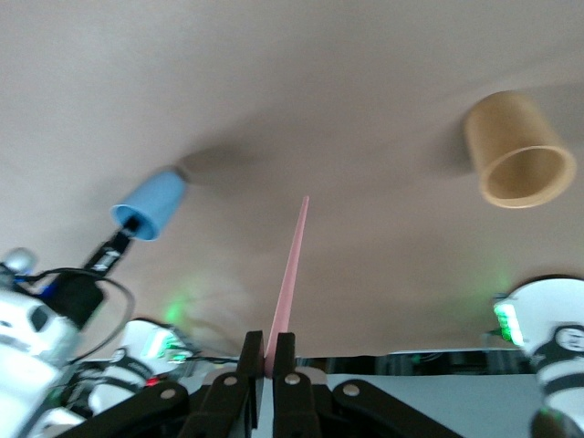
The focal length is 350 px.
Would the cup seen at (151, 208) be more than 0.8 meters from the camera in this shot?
Nope
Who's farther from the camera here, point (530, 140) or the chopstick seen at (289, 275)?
Point (530, 140)
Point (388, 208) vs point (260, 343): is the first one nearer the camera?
Nope
